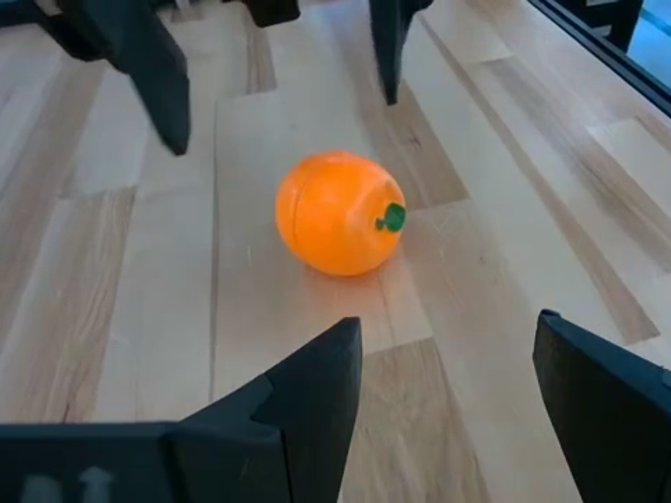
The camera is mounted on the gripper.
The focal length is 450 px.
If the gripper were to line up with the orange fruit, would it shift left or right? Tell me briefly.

The orange fruit lies to the gripper's left.

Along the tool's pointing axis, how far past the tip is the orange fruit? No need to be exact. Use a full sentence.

The orange fruit lies ahead of the gripper tips, along the gripper axis, by 0.08 m.

